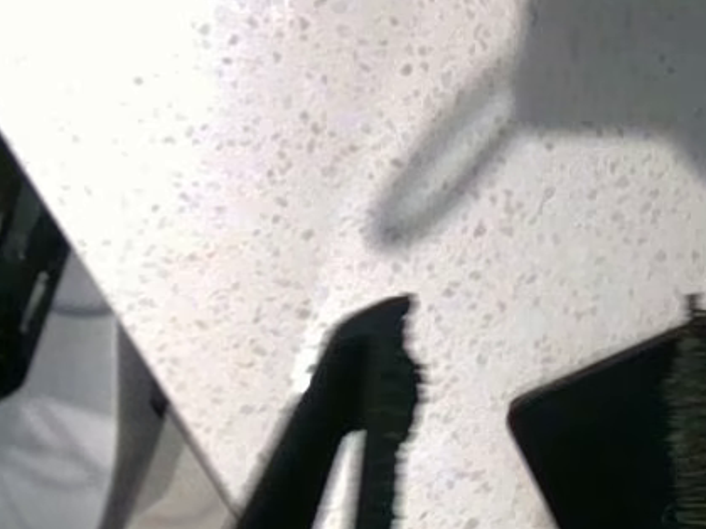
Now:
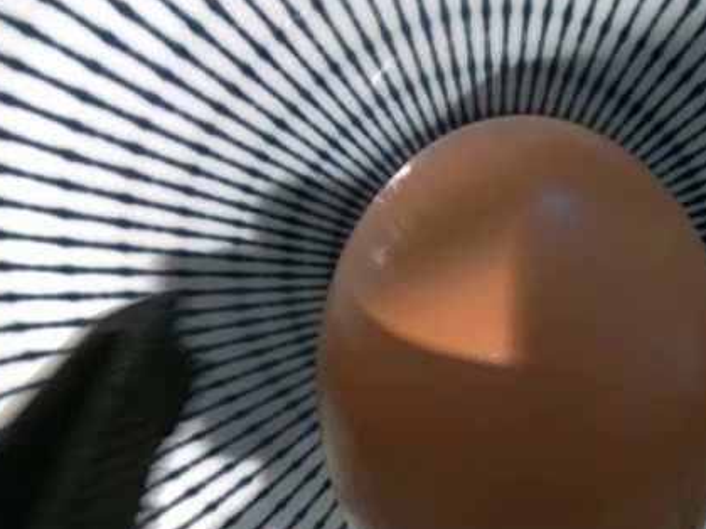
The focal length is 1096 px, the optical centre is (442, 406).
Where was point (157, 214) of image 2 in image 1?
out of view
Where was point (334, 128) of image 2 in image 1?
out of view
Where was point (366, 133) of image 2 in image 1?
out of view
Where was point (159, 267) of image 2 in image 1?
out of view
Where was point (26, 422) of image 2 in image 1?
on the gripper
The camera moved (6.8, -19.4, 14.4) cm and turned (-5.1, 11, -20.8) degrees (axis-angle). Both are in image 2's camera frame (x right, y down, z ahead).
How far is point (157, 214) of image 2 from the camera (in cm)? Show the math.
Match in image 1: out of view, so can't triangulate
Depth by eye ≈ 12.5 cm
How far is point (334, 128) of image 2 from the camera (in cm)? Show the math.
Match in image 1: out of view, so can't triangulate
Depth by eye ≈ 12.1 cm
